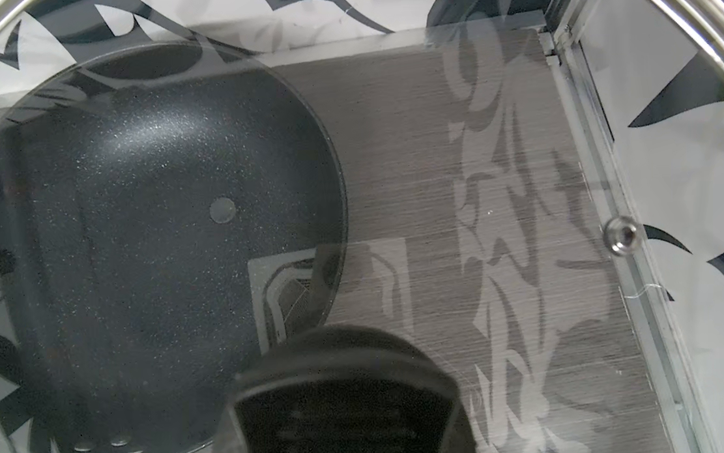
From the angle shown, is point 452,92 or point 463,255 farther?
point 452,92

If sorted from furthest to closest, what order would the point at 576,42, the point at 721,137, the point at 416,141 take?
the point at 576,42 > the point at 416,141 > the point at 721,137

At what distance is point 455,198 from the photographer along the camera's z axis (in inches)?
16.25

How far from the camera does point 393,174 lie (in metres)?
0.425

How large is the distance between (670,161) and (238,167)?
385mm

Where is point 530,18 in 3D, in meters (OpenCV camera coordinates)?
(0.183, -0.211, 0.486)

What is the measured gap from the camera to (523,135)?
433 millimetres

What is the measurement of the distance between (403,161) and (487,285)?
13.6 centimetres

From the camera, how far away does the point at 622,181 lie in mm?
410

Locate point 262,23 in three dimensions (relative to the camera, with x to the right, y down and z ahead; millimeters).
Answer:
(-104, -197, 464)

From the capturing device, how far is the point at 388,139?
1.442 feet

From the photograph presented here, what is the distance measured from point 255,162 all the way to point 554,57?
0.325 meters

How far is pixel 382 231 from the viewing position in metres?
0.406

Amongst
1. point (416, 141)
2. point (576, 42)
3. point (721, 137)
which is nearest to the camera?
point (721, 137)

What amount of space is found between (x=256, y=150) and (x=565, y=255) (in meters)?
0.289

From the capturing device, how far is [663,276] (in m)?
0.411

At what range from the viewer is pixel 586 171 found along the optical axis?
416 millimetres

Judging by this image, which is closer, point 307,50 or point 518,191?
point 518,191

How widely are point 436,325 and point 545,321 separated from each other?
9.2 cm

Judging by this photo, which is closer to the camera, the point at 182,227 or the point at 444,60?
the point at 182,227

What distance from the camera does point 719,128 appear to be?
34.3cm

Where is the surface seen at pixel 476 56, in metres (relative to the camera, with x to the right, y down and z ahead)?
(0.121, -0.167, 0.469)

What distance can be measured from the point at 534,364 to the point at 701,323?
6.09 inches
